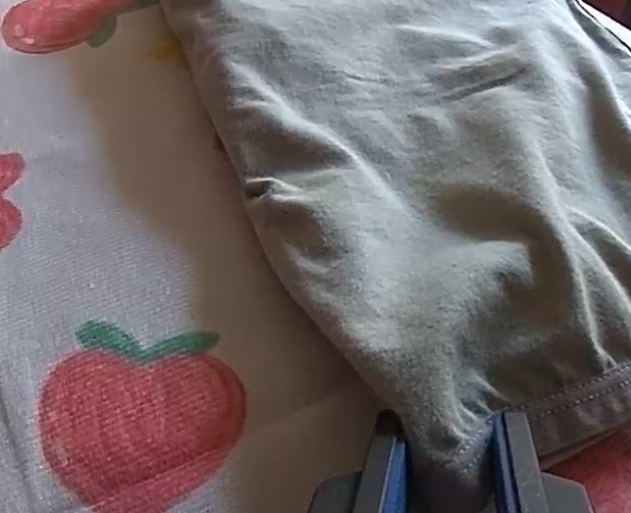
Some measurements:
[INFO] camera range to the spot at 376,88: 20 centimeters
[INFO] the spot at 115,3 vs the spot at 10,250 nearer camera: the spot at 10,250
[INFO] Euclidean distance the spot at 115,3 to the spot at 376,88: 15 centimeters
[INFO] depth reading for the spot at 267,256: 15 centimeters
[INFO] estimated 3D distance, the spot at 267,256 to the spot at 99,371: 5 centimeters
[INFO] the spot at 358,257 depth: 14 centimeters
